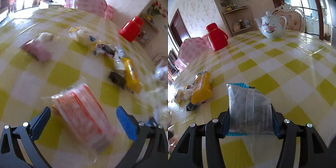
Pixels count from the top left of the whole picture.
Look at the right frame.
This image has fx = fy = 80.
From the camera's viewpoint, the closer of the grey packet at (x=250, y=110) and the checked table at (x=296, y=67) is the grey packet.
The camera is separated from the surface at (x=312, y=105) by 0.110 m.
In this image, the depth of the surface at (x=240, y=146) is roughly 0.099 m.
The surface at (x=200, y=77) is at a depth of 0.223 m.
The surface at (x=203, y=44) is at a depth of 1.027 m.
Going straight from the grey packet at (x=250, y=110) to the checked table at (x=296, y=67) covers 0.173 m.
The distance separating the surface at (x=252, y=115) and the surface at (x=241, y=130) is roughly 0.023 m.
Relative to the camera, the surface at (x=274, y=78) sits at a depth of 0.182 m.
